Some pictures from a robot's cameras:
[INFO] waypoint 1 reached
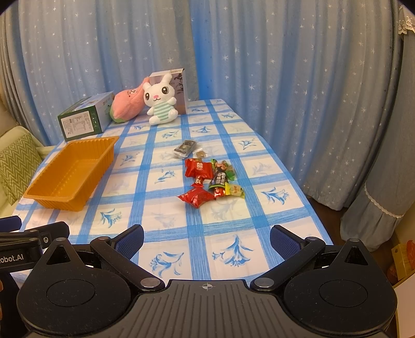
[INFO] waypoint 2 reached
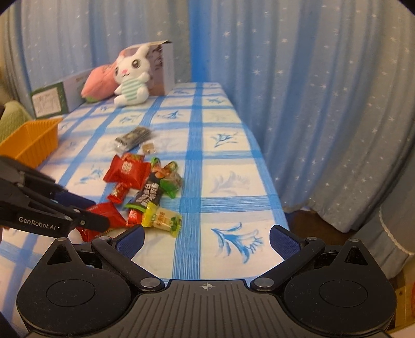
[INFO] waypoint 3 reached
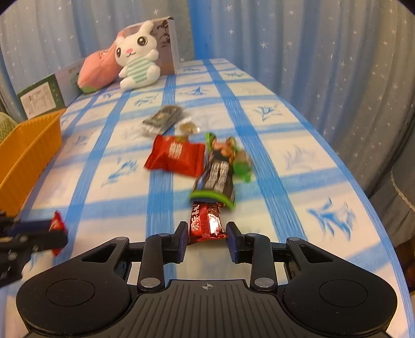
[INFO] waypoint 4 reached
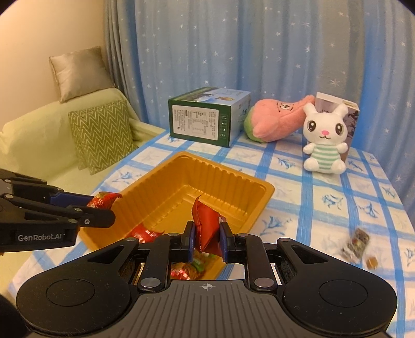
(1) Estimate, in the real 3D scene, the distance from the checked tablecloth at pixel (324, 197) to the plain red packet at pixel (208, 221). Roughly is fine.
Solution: approx. 0.36 meters
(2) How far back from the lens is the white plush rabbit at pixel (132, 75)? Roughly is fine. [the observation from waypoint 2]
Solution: approx. 0.48 meters
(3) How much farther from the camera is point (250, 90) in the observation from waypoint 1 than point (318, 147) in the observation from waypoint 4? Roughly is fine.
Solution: 0.46 meters
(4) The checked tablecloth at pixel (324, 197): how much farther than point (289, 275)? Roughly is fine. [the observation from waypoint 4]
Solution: approx. 0.31 meters
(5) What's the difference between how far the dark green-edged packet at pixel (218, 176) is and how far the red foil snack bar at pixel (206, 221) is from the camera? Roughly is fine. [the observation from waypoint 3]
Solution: approx. 0.04 meters
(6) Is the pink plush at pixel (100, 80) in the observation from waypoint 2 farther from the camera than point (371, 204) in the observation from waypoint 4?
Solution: yes
